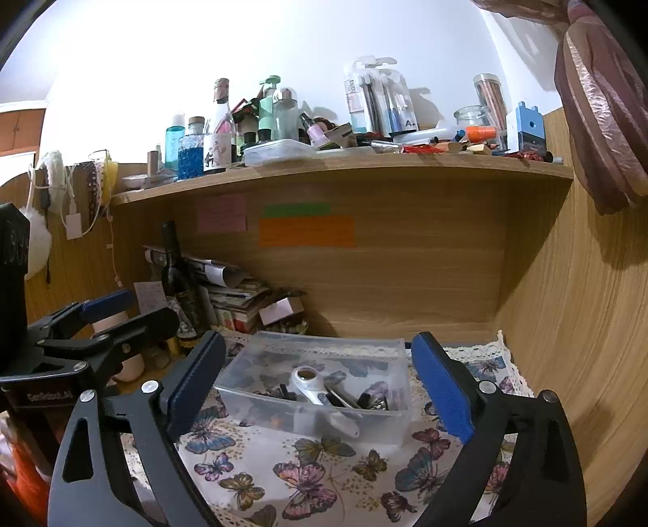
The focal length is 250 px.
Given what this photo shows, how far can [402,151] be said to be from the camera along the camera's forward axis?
0.23m

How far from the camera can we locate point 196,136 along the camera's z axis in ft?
1.05

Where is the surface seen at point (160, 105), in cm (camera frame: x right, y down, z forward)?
(-46.5, -48.7, 51.5)

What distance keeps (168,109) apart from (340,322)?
0.75m

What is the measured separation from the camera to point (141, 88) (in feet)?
1.69

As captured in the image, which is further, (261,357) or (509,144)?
(261,357)

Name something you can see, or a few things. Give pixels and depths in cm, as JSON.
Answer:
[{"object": "white opener", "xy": [320, 395], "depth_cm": 33.3}]

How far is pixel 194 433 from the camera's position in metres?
0.27

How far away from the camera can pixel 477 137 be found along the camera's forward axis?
224mm

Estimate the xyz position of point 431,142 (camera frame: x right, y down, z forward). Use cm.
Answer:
(12.4, -13.7, 22.7)

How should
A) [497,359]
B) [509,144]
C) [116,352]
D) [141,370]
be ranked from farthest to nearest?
1. [141,370]
2. [497,359]
3. [509,144]
4. [116,352]

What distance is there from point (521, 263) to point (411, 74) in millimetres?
417

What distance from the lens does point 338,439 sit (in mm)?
275

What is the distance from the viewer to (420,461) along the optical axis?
0.22 metres

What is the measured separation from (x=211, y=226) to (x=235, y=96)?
1.060ft

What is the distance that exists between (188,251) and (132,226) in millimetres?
180

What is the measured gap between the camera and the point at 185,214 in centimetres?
56.8

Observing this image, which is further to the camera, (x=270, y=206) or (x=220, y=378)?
(x=270, y=206)
